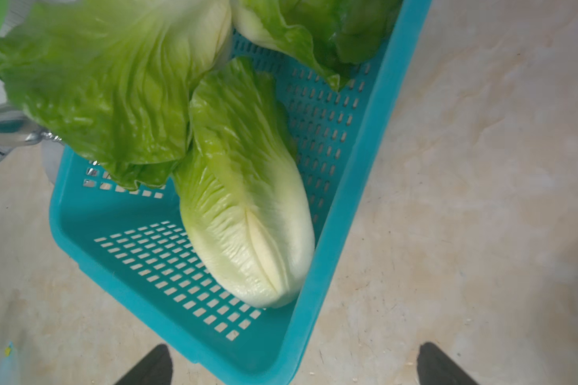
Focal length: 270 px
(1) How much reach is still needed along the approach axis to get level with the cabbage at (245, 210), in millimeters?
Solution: 96 millimeters.
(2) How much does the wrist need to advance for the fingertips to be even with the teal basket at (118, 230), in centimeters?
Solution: 14.4 centimeters.
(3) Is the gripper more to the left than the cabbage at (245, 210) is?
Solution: No.
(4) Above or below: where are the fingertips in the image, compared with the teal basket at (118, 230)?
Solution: Below.
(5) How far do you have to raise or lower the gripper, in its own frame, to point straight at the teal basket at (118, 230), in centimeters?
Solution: 4.8 centimeters down.
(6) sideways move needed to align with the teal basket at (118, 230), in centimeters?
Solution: 16.7 centimeters left.
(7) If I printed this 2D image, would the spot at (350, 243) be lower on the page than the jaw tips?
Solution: No.
